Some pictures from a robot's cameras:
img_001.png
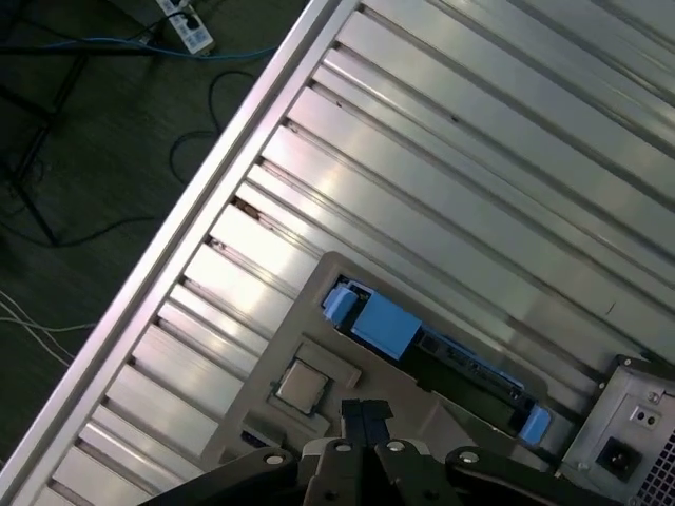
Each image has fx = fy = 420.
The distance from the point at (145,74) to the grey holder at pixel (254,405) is 1188 millimeters.
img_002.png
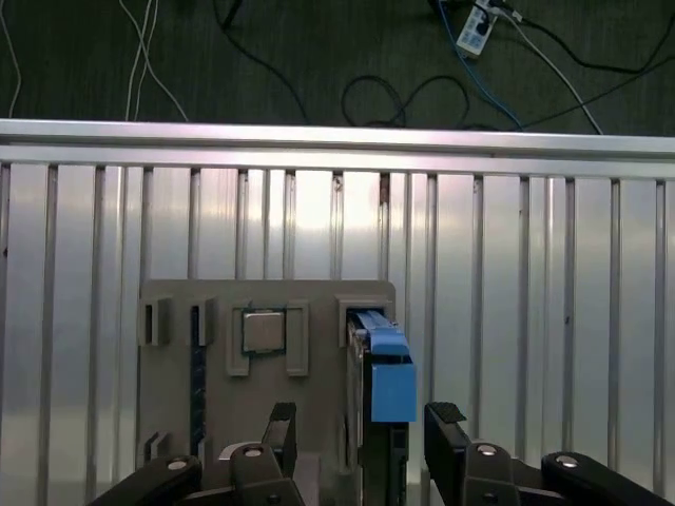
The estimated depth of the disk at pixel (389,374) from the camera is 191 millimeters.
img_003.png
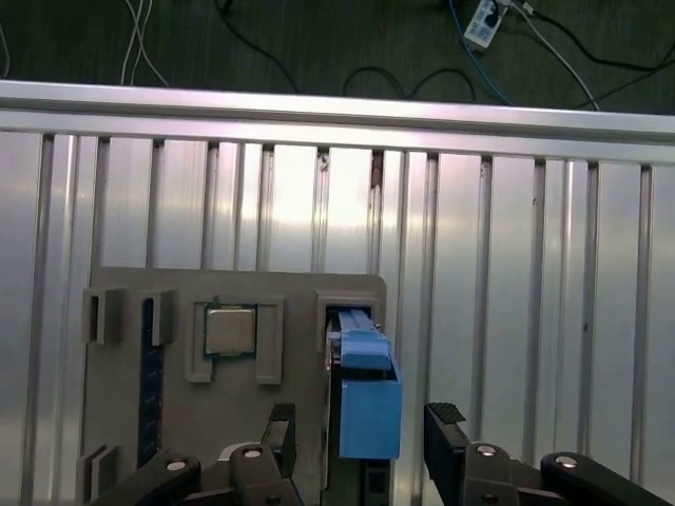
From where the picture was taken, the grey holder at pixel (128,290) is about 291 millimeters away.
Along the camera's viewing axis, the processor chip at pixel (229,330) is 283 millimeters out.
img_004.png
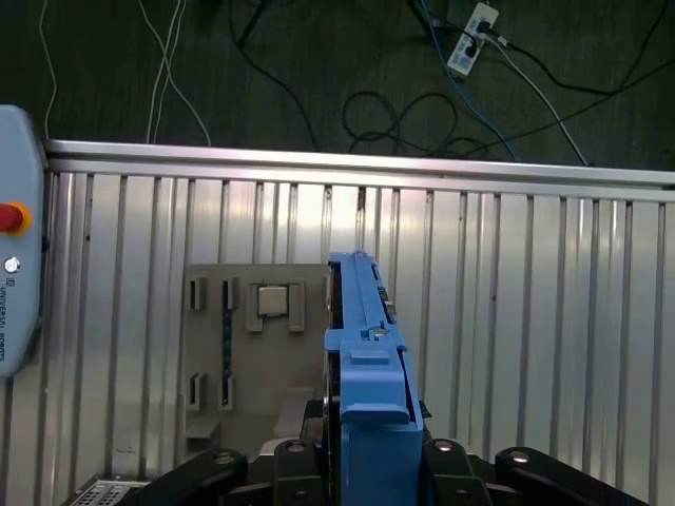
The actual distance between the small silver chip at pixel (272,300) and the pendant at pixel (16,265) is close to 278 millimeters.
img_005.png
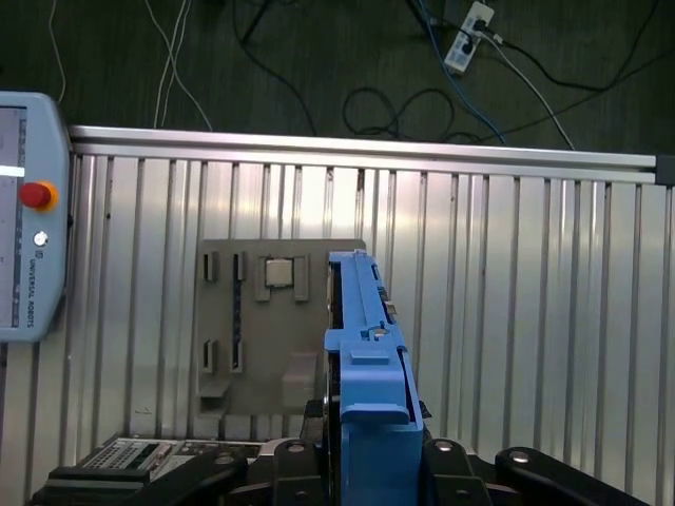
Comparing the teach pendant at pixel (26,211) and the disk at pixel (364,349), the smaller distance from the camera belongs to the disk.
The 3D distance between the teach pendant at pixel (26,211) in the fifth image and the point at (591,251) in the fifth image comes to 699 millimeters.
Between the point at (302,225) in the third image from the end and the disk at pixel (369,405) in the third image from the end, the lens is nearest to the disk at pixel (369,405) in the third image from the end.
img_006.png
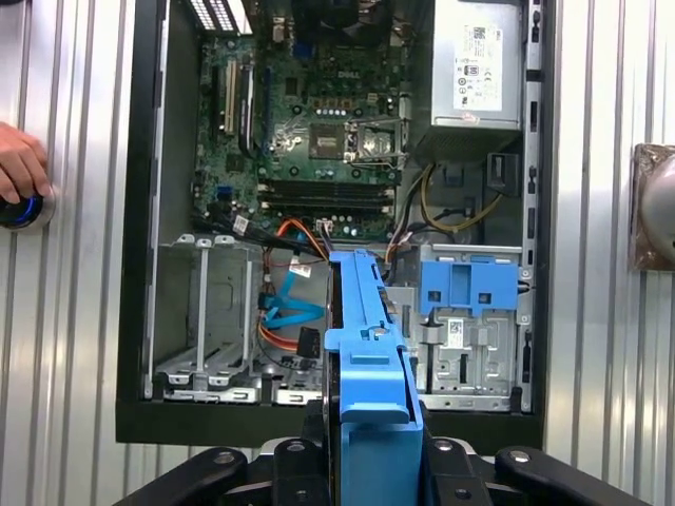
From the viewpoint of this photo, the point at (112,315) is 520 millimeters away.
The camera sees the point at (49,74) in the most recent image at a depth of 527 millimeters.
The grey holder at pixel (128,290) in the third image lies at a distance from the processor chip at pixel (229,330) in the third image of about 78 millimeters.
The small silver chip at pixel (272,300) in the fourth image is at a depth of 470 millimeters.
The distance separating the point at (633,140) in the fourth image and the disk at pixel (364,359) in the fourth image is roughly 1644 millimeters.
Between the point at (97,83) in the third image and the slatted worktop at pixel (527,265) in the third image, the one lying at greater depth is the point at (97,83) in the third image.
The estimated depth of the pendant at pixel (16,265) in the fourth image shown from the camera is 447 millimeters.
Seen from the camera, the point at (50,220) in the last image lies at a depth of 522 millimeters.
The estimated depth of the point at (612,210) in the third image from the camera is 308 millimeters.
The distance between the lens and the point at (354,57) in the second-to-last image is 1392 millimeters.
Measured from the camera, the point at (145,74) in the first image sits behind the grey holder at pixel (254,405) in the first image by 865 millimeters.
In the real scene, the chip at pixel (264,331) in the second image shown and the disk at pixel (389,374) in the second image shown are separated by 162 millimeters, point to point.
